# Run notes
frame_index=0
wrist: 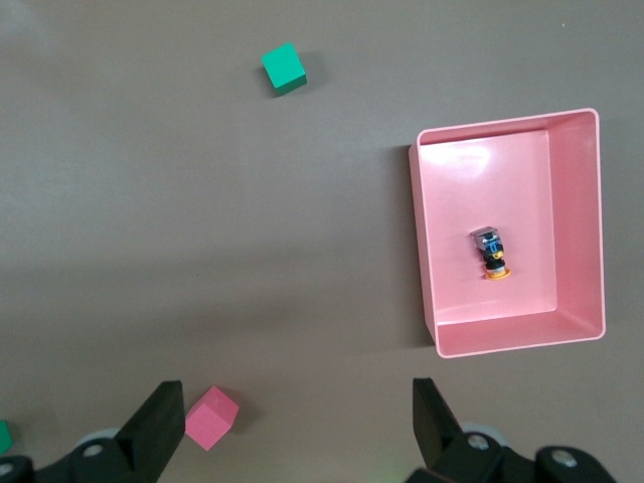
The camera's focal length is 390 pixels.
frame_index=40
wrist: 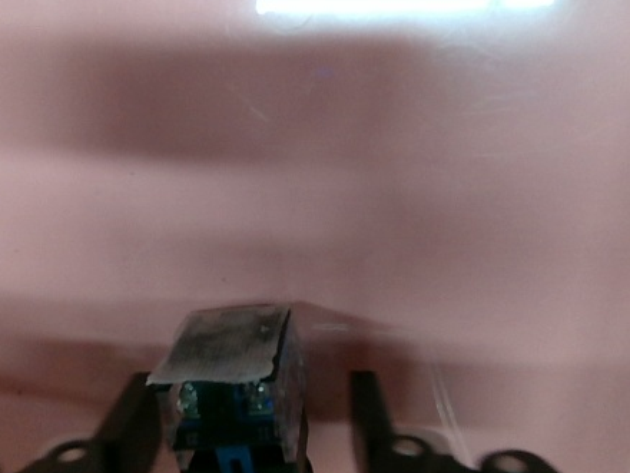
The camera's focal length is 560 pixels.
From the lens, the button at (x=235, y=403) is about thirteen centimetres away.
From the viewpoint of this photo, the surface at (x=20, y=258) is sixteen centimetres away.
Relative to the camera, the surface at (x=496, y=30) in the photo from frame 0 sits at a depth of fifty-eight centimetres.
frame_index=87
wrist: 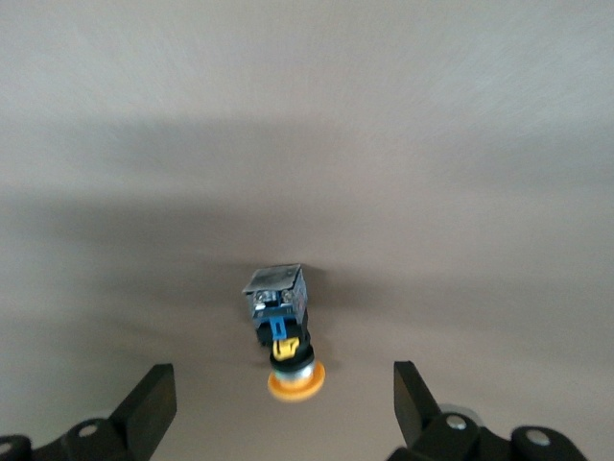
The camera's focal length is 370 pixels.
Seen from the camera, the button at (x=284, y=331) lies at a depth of twenty-two centimetres.
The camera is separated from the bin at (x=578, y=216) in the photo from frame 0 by fifty-seven centimetres.
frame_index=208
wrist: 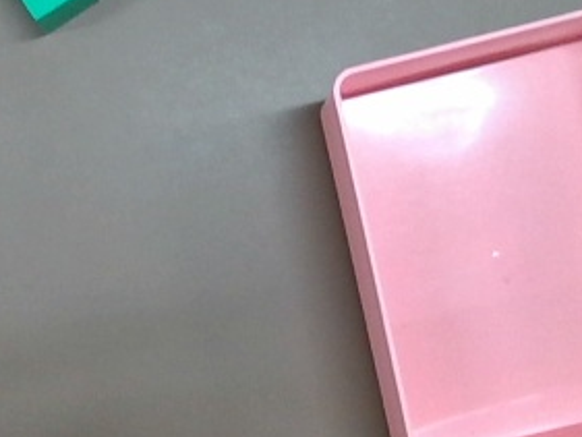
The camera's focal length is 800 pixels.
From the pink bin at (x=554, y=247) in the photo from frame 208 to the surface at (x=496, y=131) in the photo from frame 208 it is ten centimetres.
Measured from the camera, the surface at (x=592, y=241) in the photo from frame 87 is twenty-two centimetres away.
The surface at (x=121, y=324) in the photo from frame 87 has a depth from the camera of twenty-eight centimetres.
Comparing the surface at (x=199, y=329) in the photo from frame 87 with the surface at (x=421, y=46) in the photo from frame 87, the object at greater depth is the surface at (x=199, y=329) in the photo from frame 87.
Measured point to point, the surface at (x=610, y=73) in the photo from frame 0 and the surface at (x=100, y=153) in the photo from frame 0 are eighty centimetres apart.
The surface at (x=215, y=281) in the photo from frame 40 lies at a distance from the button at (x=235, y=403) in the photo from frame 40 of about four centimetres.
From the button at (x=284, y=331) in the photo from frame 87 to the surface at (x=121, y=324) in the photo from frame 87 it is fifteen centimetres.
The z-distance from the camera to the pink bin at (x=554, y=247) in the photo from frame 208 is sixty-seven centimetres.
